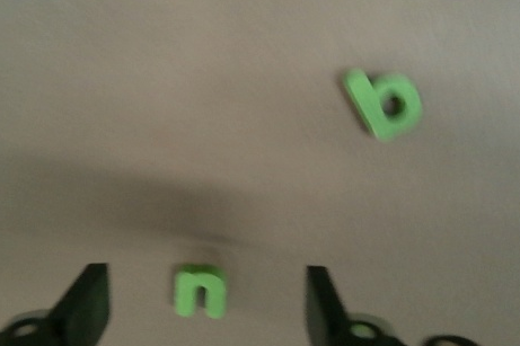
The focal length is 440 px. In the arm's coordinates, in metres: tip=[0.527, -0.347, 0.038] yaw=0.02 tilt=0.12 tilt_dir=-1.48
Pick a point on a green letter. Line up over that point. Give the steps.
Green letter: pixel (193, 277)
Where the gripper would land: (210, 247)
Offset right in the picture: about -0.008 m
Offset up in the picture: about -0.012 m
Picture right, in the arm's axes = (cos(yaw), sin(yaw)) = (cos(0.02), sin(0.02)) = (1.000, 0.020)
Picture up, in the arm's axes = (-sin(yaw), cos(yaw)) = (-0.020, 1.000)
Move = offset right * picture right + offset up * picture up = -0.008 * (1.000, 0.020) + (-0.012) * (-0.020, 1.000) = (-0.008, -0.012) m
Target = tip + move = (0.527, -0.347) + (-0.008, -0.012) = (0.519, -0.359) m
Distance to move = sqrt((-0.008)^2 + (-0.012)^2) = 0.014 m
Lined up before moving (within 0.02 m)? 0.014 < 0.02, so yes
